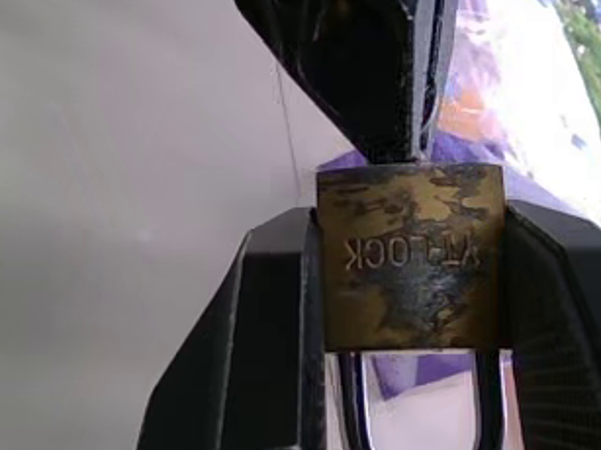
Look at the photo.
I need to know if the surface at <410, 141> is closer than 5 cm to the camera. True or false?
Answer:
false
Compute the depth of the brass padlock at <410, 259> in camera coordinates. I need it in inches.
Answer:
3.7 in
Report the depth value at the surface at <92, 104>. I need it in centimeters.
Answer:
27.4 cm
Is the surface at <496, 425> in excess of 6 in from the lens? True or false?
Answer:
false
